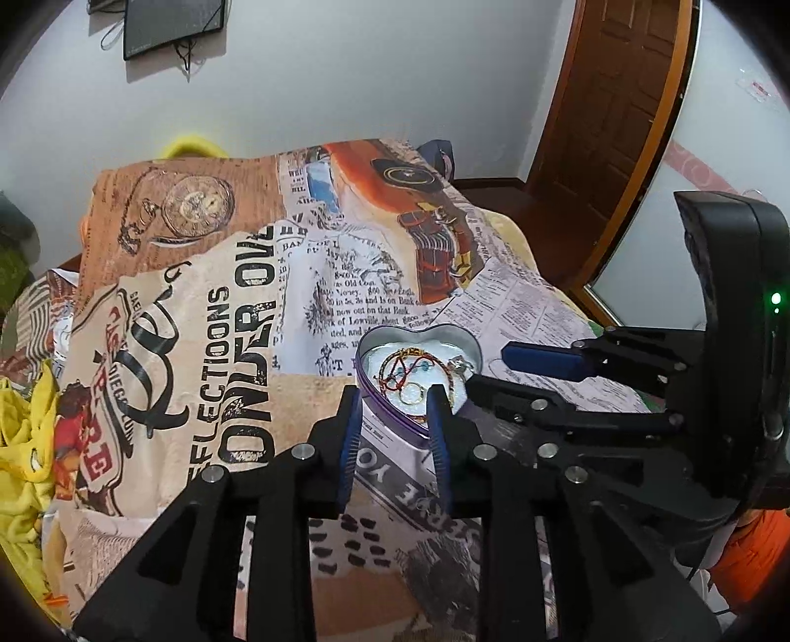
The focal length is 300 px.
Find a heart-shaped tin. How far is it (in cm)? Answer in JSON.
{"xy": [399, 362], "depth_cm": 23.5}
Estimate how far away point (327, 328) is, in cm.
26.3
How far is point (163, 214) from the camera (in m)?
0.345
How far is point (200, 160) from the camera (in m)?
0.512
